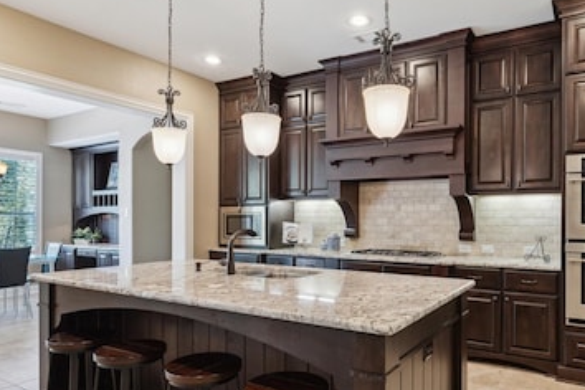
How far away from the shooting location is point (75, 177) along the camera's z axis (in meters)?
8.78

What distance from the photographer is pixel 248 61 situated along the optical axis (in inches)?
197

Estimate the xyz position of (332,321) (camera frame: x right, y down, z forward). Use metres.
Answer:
(0.15, 0.45, 1.53)

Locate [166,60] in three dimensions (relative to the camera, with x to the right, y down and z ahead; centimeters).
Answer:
(-132, -143, 509)

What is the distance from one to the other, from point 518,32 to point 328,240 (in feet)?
9.19

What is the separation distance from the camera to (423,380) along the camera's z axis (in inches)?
75.6

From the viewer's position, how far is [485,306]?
140 inches

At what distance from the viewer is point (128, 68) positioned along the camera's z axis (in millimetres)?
4787

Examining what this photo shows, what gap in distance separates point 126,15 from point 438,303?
11.6 ft

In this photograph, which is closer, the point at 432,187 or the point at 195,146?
the point at 432,187

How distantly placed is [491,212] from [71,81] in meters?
4.06

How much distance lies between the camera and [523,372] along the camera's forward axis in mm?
3380

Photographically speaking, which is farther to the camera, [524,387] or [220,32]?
[220,32]

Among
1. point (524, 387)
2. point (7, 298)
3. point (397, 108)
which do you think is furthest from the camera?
point (7, 298)

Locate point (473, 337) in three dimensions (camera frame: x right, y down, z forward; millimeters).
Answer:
(1572, 1240, 3617)

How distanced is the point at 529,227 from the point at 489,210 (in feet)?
1.30

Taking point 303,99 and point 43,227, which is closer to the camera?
point 303,99

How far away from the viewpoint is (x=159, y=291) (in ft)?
7.25

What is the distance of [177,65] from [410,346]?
4393 mm

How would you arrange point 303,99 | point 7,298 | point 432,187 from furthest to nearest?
point 7,298, point 303,99, point 432,187

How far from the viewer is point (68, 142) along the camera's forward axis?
27.0ft

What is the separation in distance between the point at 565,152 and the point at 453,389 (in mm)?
2071

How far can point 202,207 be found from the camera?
5598 millimetres
